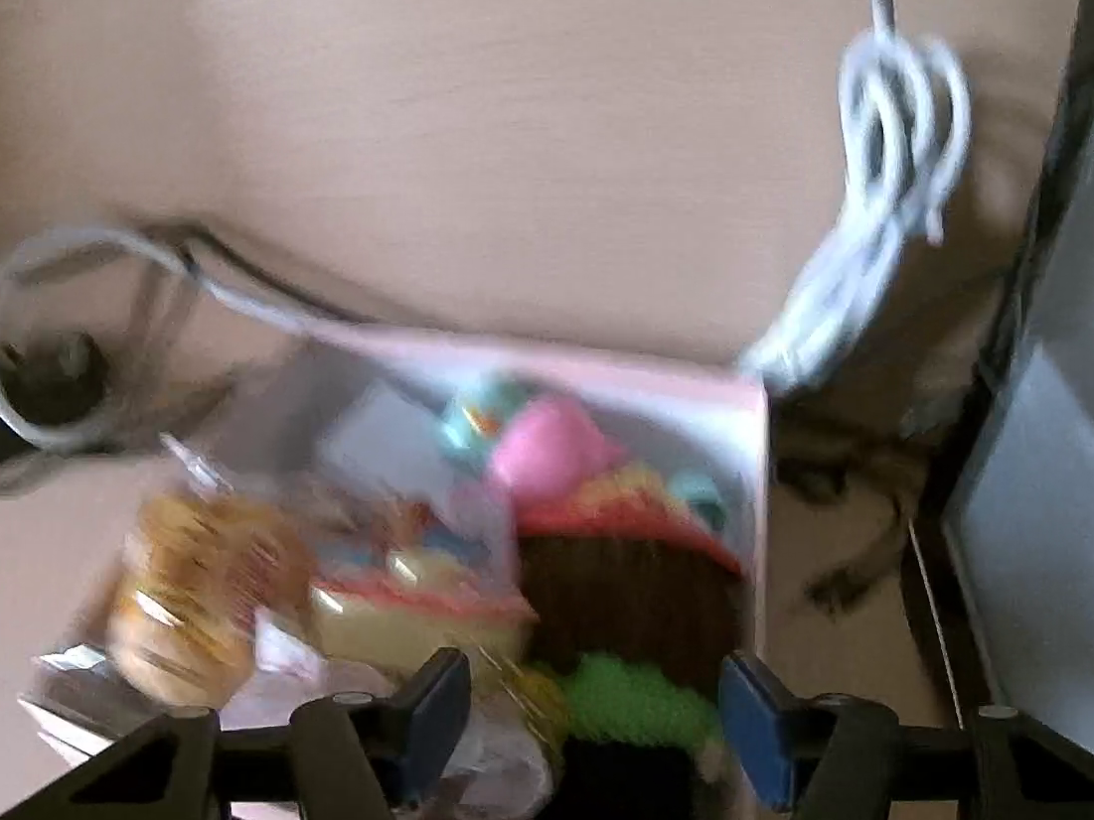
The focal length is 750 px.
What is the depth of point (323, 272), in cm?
30.7
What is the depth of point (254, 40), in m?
0.232
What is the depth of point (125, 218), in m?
0.290
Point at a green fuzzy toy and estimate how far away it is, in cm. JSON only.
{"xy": [640, 699], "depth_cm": 19.6}
